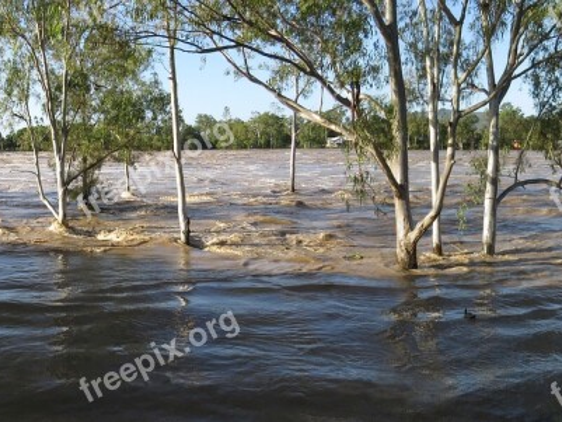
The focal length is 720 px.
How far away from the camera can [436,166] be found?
15.5 metres

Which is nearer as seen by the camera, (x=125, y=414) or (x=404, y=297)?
(x=125, y=414)

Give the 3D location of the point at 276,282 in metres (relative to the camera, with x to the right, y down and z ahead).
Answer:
(-0.10, 1.40, 14.25)

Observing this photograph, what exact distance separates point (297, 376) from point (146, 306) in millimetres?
4164

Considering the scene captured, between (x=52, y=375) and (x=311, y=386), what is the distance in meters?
3.01

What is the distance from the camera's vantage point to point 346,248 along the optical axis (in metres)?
18.6

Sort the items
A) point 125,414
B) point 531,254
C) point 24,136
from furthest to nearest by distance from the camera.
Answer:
point 24,136
point 531,254
point 125,414

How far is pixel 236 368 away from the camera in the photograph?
28.8 ft

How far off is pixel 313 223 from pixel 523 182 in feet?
31.6

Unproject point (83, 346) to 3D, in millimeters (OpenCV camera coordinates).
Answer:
(-2634, 1821, 9411)

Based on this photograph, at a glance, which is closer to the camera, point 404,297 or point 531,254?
point 404,297

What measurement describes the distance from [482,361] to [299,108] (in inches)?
260

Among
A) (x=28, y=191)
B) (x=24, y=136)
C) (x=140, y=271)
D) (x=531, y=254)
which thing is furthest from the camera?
(x=28, y=191)

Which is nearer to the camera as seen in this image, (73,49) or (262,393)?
(262,393)

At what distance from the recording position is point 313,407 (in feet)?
24.9

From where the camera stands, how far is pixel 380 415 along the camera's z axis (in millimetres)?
7423

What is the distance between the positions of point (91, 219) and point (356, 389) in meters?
18.0

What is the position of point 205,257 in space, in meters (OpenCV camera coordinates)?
(-1.81, 1.10, 17.14)

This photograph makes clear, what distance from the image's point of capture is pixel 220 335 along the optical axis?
10279mm

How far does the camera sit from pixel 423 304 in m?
12.4

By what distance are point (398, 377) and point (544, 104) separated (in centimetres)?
1001

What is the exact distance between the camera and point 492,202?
16.1 metres

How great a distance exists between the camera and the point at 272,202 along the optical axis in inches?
1234
